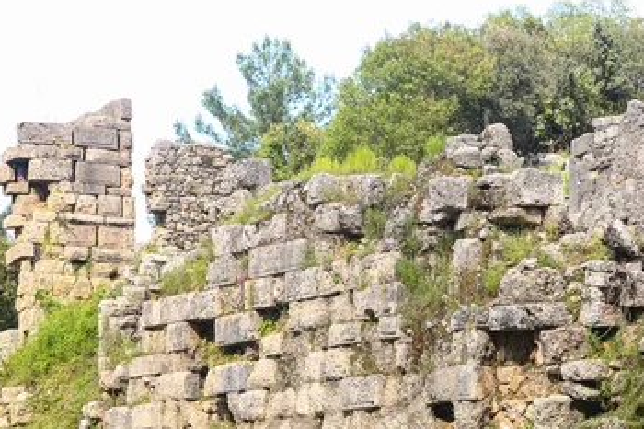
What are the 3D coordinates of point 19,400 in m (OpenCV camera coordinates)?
(-3.79, 2.33, 21.70)

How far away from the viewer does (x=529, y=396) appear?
15.0m

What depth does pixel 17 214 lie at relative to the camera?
982 inches

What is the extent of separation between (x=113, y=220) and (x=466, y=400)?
10773 millimetres

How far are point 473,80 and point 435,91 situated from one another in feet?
2.92

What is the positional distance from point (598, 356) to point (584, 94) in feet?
74.6

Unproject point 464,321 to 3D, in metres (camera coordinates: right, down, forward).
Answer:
(1.28, 0.96, 15.40)

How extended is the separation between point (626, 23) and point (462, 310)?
28220 millimetres

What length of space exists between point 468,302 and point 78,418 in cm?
686

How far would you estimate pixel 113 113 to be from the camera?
83.1ft

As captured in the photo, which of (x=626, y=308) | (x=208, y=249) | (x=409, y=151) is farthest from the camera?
(x=409, y=151)

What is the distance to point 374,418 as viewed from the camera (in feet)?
53.1

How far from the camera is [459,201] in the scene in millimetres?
16061

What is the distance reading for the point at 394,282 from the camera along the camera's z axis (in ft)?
53.6

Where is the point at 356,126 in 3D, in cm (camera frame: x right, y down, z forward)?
(73, -188, 3671)

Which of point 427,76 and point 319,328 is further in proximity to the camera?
point 427,76

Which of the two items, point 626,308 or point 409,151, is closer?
point 626,308

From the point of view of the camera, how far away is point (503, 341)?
50.1ft

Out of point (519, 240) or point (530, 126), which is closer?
point (519, 240)

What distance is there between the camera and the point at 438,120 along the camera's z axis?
36.4m

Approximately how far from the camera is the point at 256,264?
59.5ft

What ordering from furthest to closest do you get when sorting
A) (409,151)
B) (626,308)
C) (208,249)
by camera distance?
1. (409,151)
2. (208,249)
3. (626,308)

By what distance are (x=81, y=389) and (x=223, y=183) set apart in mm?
3552
